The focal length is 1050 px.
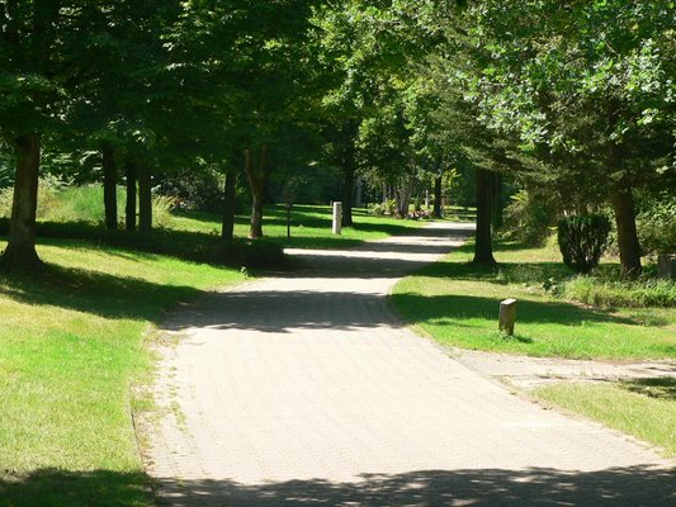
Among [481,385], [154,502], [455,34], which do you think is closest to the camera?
[154,502]

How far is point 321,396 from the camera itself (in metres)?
12.3

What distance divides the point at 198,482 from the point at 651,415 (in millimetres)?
5443

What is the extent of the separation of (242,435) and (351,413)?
1.62 metres

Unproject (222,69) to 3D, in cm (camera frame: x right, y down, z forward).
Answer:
(-225, -359, 2058)

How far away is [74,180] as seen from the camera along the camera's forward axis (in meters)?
40.1

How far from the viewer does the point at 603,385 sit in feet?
44.2

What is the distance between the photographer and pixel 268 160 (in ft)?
138

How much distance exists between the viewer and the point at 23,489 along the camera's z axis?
7199 millimetres

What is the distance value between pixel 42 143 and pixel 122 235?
6.83 meters

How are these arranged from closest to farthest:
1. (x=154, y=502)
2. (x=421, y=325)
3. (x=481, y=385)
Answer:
(x=154, y=502) < (x=481, y=385) < (x=421, y=325)

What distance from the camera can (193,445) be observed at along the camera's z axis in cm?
955

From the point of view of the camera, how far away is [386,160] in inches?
2234

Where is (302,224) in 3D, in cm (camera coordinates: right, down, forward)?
(-191, -153, 5669)

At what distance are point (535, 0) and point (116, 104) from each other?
810 cm

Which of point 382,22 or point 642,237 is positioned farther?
point 642,237

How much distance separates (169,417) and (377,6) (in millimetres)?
15354

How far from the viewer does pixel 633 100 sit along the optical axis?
1547cm

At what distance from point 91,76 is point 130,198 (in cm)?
1236

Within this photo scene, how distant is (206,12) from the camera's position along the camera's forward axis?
810 inches

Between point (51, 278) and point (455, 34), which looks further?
point (455, 34)

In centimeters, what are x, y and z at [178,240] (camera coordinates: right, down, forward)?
(-472, -39, 3125)

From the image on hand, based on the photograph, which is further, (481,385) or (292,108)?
(292,108)
